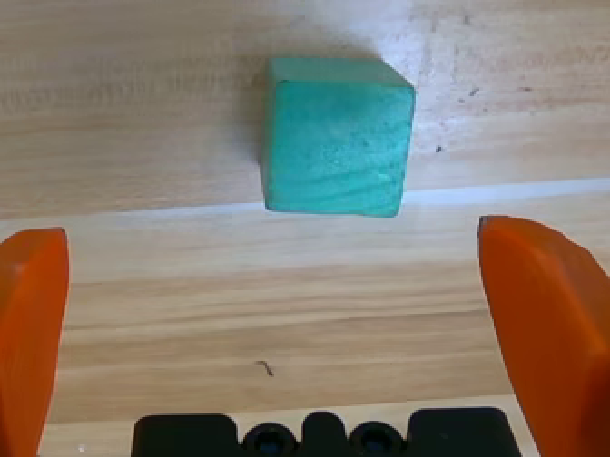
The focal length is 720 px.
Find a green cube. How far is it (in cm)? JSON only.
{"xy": [336, 136], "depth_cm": 20.7}
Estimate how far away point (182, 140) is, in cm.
25.0
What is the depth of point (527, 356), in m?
0.116
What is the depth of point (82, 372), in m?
0.286
